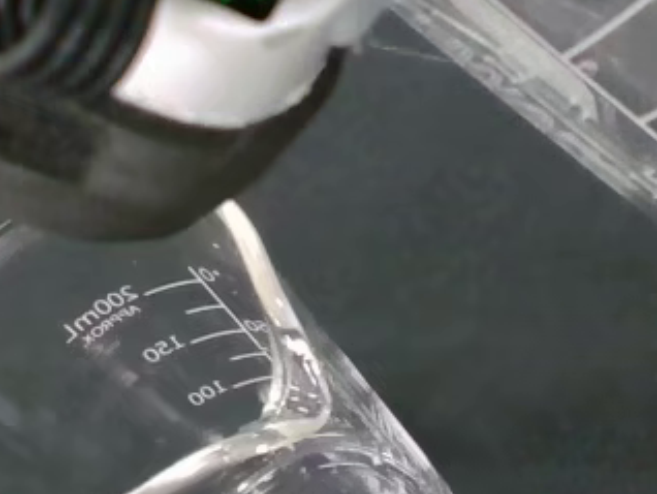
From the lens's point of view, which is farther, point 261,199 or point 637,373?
point 261,199

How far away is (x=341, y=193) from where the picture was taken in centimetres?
33.7

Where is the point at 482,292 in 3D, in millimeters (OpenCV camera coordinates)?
(36, 11, 297)

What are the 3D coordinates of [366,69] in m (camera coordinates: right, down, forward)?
(0.011, -0.051, 0.362)

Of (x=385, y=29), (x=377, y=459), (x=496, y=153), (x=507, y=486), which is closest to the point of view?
(x=377, y=459)

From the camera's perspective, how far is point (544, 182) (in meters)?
0.309

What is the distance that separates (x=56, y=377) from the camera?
231 millimetres

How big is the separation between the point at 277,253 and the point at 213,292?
102mm

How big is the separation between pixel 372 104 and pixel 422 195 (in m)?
0.041

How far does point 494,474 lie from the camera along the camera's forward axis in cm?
26.6

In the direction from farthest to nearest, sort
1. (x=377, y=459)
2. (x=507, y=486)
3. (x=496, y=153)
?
1. (x=496, y=153)
2. (x=507, y=486)
3. (x=377, y=459)

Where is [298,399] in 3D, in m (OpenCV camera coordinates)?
(-0.004, 0.022, 0.179)

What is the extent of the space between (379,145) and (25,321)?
139 mm

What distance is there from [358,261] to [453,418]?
5.7 centimetres

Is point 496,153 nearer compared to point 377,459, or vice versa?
point 377,459

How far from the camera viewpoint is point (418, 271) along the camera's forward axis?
12.16 inches

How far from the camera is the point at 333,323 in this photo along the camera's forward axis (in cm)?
31.0

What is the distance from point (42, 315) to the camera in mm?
229

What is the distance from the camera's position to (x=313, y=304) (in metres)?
0.317

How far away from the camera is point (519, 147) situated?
31.9cm

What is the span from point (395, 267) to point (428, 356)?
3.0cm

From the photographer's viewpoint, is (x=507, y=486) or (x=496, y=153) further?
(x=496, y=153)

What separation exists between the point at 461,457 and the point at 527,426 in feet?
0.052
